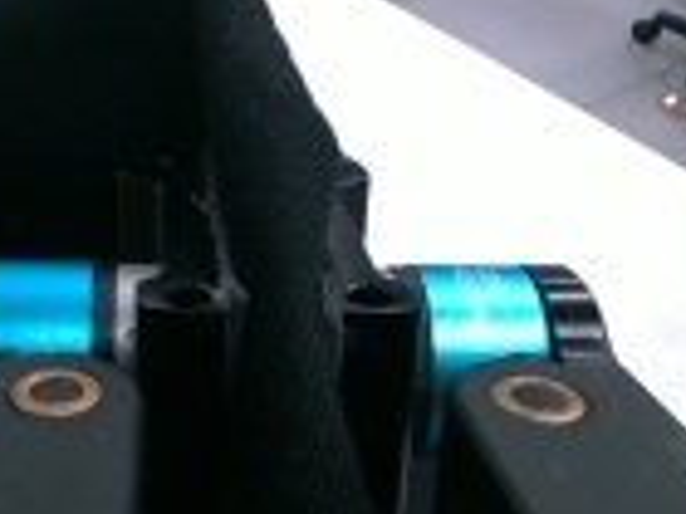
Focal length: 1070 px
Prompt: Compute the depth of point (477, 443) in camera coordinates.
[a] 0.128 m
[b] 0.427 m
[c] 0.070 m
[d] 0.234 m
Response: [c]

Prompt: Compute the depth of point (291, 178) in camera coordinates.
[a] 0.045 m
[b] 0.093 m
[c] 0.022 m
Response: [b]

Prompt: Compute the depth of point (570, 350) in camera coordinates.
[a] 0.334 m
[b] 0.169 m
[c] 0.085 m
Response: [c]

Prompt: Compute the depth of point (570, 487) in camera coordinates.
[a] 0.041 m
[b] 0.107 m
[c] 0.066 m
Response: [c]

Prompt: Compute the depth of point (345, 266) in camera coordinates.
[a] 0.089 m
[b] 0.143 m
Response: [a]

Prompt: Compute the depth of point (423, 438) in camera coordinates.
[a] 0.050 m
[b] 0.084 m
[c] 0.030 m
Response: [b]

